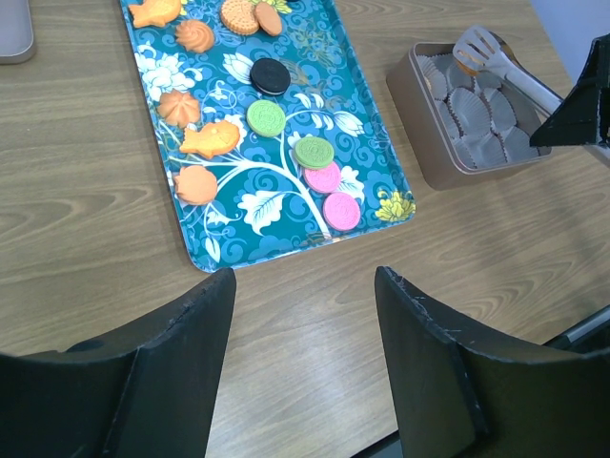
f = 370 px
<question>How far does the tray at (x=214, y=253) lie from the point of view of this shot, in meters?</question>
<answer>0.355</answer>
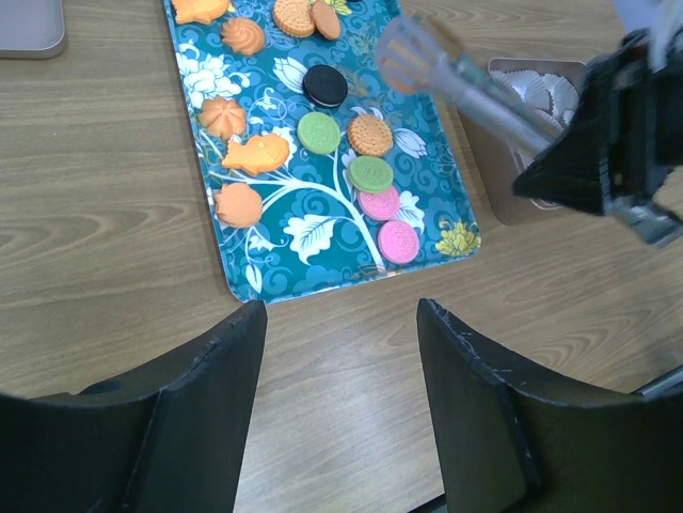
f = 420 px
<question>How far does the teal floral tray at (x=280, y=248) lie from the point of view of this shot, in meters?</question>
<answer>0.369</answer>
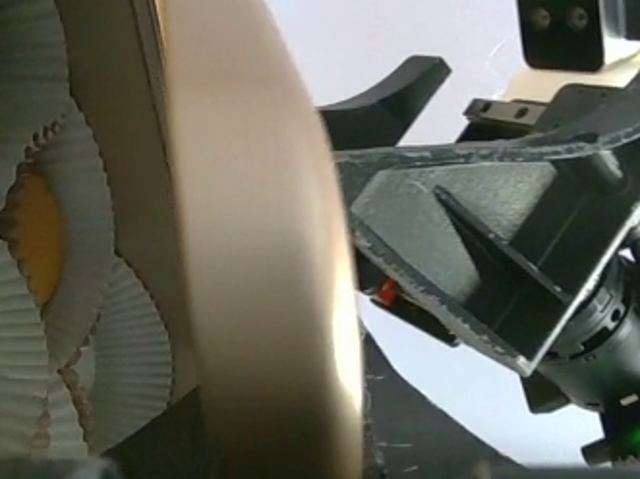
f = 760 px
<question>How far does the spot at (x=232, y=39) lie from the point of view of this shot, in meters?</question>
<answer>0.071</answer>
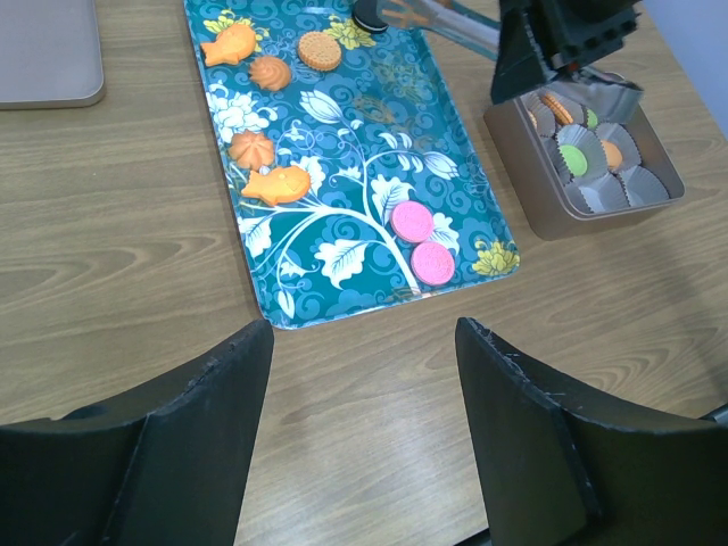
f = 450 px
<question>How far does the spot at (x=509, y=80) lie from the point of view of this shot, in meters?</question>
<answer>0.342</answer>
